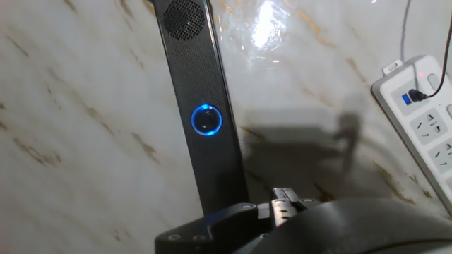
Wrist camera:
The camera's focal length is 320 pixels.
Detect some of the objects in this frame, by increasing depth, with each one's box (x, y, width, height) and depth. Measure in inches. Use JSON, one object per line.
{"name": "black soundbar speaker", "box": [153, 0, 96, 214], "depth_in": 14.0}
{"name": "black USB cable", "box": [408, 16, 44, 86], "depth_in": 14.5}
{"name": "white power strip", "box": [371, 56, 81, 158], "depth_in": 14.8}

